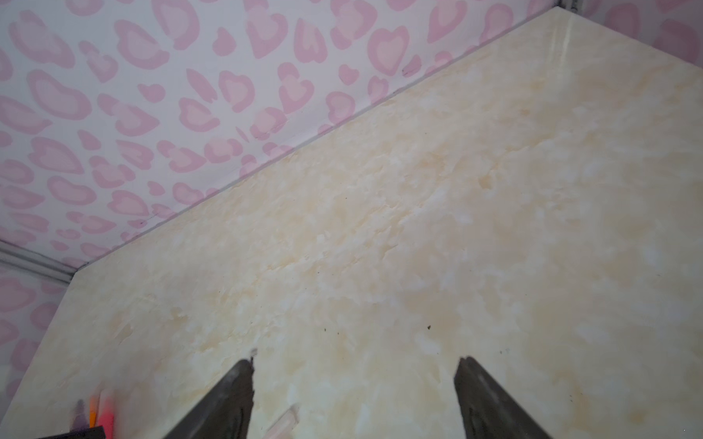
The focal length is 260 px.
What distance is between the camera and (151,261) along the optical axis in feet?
1.703

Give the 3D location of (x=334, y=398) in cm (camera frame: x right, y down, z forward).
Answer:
(-1.7, 16.6, 25.8)

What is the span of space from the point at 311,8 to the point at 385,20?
11.9cm

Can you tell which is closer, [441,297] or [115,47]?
[441,297]

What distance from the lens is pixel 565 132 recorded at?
11.95 inches

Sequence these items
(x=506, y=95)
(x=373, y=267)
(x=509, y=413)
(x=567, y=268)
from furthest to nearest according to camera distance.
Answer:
(x=506, y=95)
(x=373, y=267)
(x=567, y=268)
(x=509, y=413)

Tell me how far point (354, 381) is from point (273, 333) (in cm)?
12.1

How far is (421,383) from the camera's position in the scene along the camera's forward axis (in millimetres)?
235

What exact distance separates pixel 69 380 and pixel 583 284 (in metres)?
0.734

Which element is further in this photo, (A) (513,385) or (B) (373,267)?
(B) (373,267)

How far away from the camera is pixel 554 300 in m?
0.227

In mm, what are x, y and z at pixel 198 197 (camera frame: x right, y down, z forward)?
(-345, -46, 593)

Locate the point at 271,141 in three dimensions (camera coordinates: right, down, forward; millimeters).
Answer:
(-162, -147, 535)

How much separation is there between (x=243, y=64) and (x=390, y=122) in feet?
0.835

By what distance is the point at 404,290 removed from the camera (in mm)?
285

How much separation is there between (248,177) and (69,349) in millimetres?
440

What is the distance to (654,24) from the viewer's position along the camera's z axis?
0.356m

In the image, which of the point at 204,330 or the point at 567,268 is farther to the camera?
the point at 204,330

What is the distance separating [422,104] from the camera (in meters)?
0.432

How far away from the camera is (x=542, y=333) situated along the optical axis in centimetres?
21.8

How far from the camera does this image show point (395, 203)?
0.350m

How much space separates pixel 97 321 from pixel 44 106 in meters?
0.355

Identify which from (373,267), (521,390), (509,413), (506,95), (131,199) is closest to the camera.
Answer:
(509,413)
